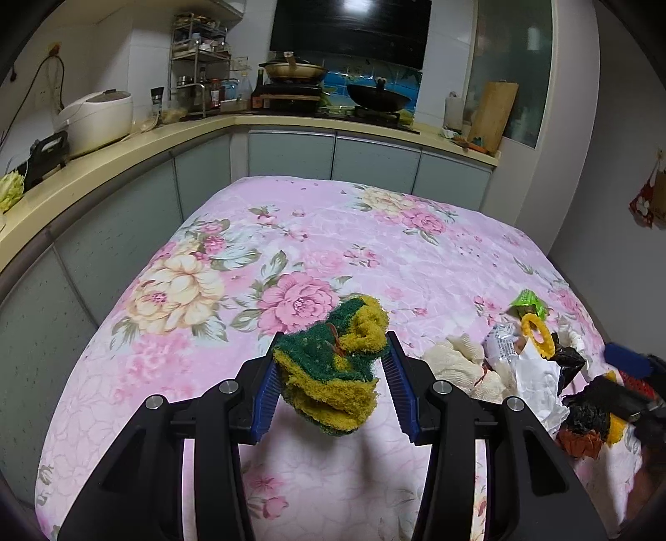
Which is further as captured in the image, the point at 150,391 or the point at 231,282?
the point at 231,282

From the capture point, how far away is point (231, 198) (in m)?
0.368

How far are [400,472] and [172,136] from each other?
754 mm

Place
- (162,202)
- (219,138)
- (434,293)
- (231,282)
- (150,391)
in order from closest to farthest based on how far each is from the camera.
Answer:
1. (150,391)
2. (231,282)
3. (434,293)
4. (162,202)
5. (219,138)

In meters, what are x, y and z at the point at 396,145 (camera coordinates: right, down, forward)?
(0.259, -0.534, 0.927)

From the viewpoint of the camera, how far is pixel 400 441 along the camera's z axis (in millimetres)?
141

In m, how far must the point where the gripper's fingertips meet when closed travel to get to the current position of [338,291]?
0.118

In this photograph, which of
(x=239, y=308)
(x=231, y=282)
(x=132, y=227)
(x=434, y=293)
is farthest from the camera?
(x=132, y=227)

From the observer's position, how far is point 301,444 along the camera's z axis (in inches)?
5.30

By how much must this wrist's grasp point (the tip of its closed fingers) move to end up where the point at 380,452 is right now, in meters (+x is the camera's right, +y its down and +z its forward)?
(0.031, 0.078, 0.003)

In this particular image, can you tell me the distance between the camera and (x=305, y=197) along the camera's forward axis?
1.281 feet

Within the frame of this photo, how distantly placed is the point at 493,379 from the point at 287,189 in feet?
1.262

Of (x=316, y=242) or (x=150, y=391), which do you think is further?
(x=316, y=242)

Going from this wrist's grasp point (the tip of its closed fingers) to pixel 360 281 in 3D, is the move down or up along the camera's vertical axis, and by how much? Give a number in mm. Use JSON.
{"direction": "up", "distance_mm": 30}

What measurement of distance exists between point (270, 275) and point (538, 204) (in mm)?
1072

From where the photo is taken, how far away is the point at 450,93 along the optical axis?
1156 mm

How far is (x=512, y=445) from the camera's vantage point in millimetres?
45

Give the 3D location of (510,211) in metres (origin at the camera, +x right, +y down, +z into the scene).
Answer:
(0.742, -0.272, 0.858)

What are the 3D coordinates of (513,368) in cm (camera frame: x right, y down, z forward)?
(13.8, 7.0, 15.1)

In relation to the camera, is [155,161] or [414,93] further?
[414,93]

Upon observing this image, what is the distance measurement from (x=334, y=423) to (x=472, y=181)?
1216 mm

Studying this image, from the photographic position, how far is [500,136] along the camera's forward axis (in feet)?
2.789

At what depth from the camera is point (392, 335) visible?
109mm

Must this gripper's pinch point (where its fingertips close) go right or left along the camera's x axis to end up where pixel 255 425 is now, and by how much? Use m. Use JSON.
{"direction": "left", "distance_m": 0.022}

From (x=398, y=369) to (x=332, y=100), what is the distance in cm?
157.4

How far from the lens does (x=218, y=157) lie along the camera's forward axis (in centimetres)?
83.2

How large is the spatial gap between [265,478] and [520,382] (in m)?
0.183
